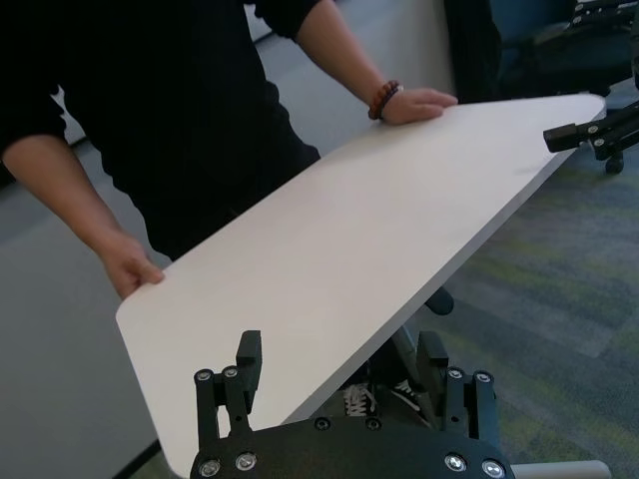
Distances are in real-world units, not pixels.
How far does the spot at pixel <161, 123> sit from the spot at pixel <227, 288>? 33.6 centimetres
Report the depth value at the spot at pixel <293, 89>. 139.3 centimetres
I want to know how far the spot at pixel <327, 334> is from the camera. 32.8 centimetres
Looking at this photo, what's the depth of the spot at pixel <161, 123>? 64.0 centimetres
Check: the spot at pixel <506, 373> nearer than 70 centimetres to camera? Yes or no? no
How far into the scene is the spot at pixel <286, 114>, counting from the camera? 79.5 centimetres
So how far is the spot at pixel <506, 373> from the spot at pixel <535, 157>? 84.7 centimetres
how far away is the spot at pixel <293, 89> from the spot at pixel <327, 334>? 123.9 centimetres
